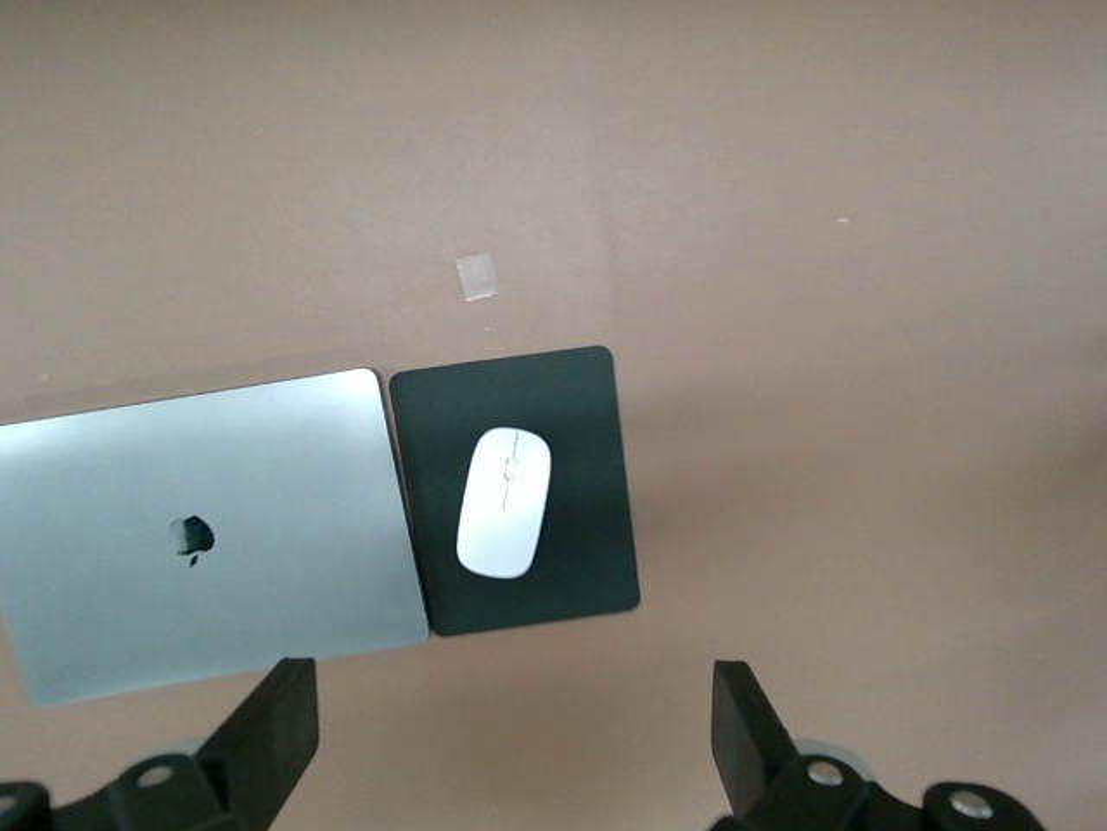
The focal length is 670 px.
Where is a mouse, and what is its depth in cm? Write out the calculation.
Position in the image: (505, 502)
Endpoints: (490, 578), (518, 428)
Span in the image = sqrt((518 - 490)^2 + (578 - 428)^2) = 153 px
Physical span ≈ 11.4 cm
Distance = focal length * physical span / span in the image = 670 * 11.4 / 153 = 49.9 cm
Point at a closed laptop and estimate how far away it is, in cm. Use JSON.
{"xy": [104, 572], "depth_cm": 48.6}
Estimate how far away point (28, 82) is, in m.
0.438
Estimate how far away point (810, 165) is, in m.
0.472
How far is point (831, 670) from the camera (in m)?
0.540
